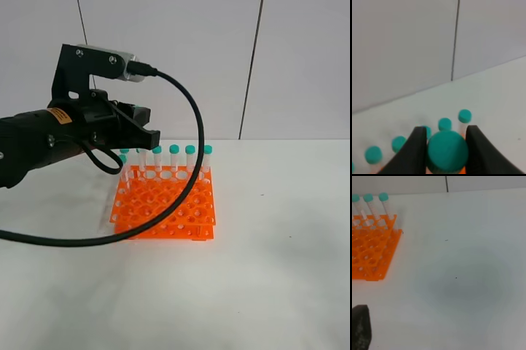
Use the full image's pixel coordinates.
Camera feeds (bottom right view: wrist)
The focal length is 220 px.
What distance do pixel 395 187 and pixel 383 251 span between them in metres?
0.30

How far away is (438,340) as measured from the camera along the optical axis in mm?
380

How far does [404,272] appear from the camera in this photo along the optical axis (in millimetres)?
498

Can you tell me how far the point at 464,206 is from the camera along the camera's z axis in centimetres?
64.0

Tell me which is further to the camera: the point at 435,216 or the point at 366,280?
the point at 435,216

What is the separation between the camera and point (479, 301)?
420 millimetres

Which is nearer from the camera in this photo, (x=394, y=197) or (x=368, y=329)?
(x=368, y=329)

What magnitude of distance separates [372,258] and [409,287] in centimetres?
9.7

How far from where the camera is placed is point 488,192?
26.57 inches

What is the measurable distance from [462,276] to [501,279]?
8.0cm

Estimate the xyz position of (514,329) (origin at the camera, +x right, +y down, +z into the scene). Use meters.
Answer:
(0.130, 0.114, 0.375)

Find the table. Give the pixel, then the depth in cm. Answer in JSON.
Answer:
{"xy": [476, 267], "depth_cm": 48.0}

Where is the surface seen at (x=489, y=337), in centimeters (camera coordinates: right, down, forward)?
(8.6, 12.7, 37.1)

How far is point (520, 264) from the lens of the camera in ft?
1.53

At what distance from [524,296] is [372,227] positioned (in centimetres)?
38.5

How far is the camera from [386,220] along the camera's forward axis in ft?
1.78

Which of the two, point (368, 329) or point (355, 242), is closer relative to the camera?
point (368, 329)

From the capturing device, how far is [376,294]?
1.529 ft
